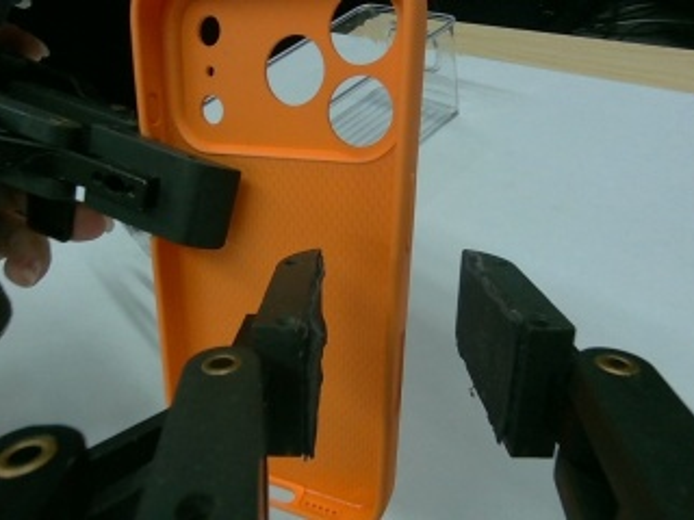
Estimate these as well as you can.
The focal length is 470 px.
[request] Tell me how far into the scene point <66, 252> sits, measured from the camera. (in mm)
[reply] ~379 millimeters
[request] Depth estimate for point <161, 154>, please. (in mm)
[reply] ~117 millimeters
[request] What distance is point <478, 81> from the camera at, in mm?
[reply] ~399 millimeters
[request] camera to point <263, 22> distance pls
(in mm)
[reply] ~117 millimeters
[request] Looking at this photo, what's the depth of point <489, 380>, in mm?
[reply] ~81 millimeters
[request] Need depth of point <682, 74> from the camera. (in mm)
[reply] ~366 millimeters
